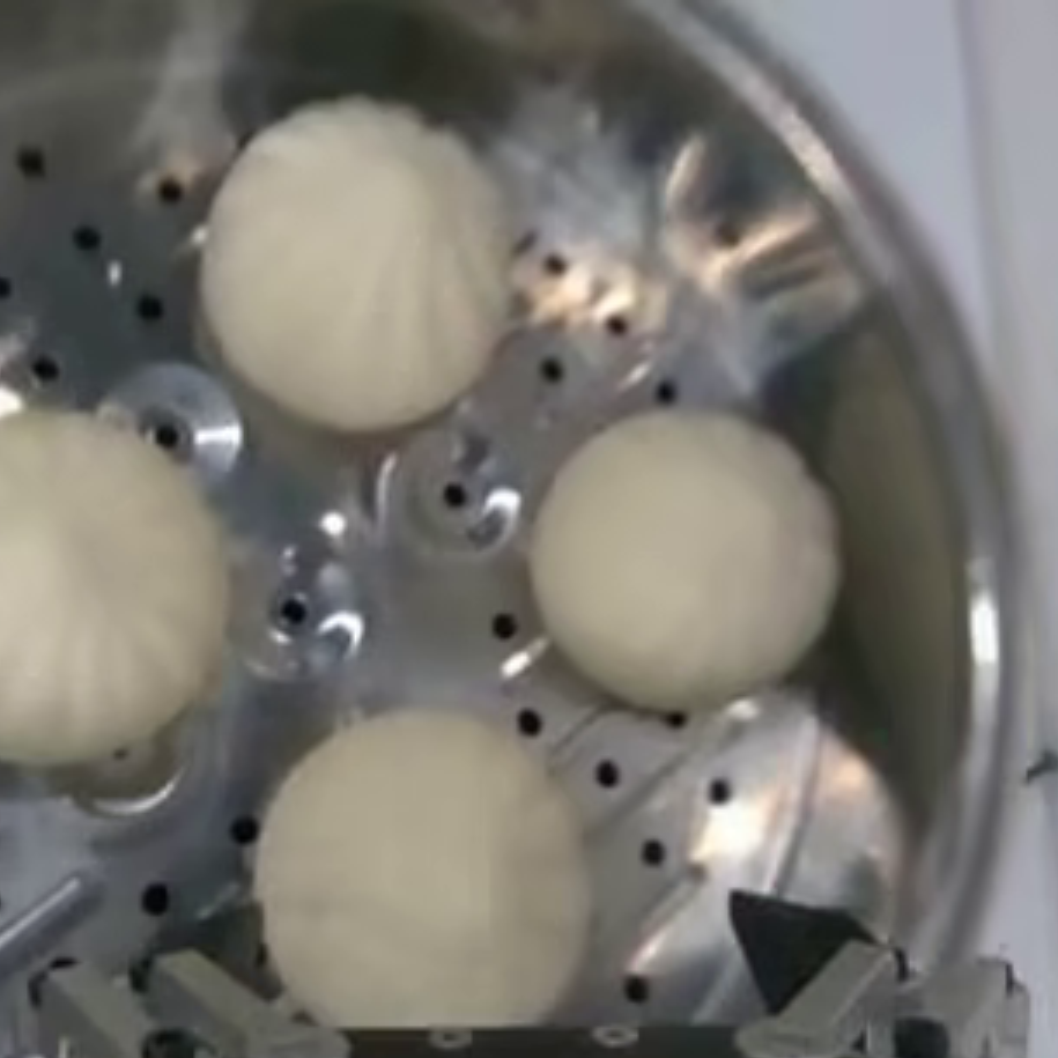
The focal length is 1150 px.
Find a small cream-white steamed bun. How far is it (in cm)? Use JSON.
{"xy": [355, 286], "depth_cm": 24.5}
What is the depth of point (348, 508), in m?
0.28
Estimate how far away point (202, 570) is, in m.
0.24
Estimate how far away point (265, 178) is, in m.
0.25
